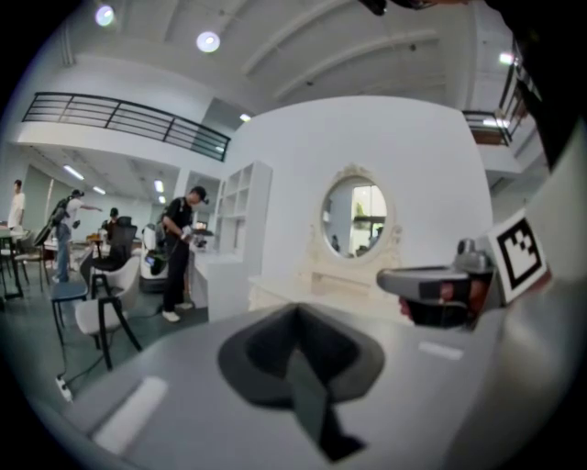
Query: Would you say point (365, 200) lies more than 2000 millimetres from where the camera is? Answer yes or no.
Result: No.
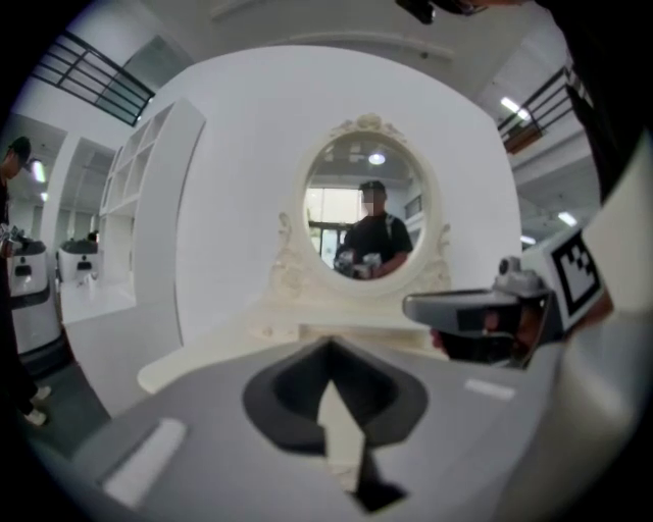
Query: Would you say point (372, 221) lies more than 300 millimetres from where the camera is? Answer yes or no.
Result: Yes.
